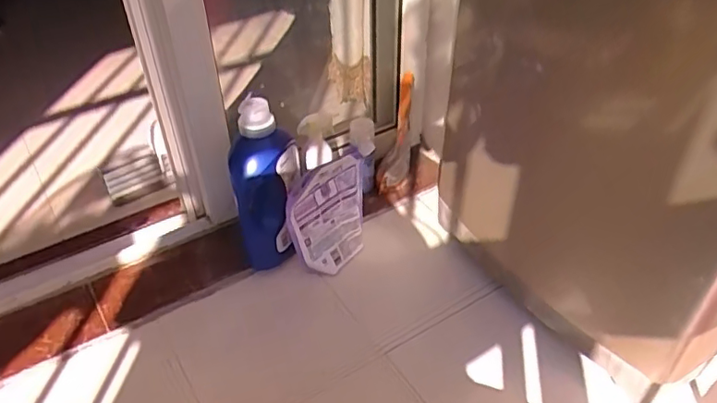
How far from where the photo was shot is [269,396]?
95.4cm

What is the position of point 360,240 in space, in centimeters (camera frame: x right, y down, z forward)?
(0.5, 7.8, 115.7)

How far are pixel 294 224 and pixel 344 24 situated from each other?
51.1 centimetres

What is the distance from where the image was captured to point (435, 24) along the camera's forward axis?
47.69 inches

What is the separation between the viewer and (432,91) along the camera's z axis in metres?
1.292

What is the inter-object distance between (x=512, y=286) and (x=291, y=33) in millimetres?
1182

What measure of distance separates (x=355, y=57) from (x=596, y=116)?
54.9 centimetres

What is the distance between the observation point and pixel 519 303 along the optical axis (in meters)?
1.052

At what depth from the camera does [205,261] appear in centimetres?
116.2

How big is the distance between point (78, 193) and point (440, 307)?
2.643 feet

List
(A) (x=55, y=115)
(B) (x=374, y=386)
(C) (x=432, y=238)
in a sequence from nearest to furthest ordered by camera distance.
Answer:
(B) (x=374, y=386) → (C) (x=432, y=238) → (A) (x=55, y=115)

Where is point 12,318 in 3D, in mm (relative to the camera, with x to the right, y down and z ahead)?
(-614, 207, 1034)

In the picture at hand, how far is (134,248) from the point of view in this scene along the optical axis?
44.59 inches

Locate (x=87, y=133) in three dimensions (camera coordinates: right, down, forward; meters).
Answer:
(-0.682, -0.171, 1.467)

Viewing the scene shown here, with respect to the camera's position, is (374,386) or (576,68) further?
(576,68)

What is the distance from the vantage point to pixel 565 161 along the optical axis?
126.2 centimetres

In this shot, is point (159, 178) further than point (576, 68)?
Yes

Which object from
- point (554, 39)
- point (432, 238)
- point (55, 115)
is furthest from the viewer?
point (55, 115)

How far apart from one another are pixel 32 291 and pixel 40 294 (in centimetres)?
1.4

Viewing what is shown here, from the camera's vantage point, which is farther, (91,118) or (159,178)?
(91,118)

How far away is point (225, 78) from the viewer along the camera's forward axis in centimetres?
163.5

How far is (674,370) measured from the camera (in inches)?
32.16

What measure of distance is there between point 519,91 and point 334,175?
412 mm
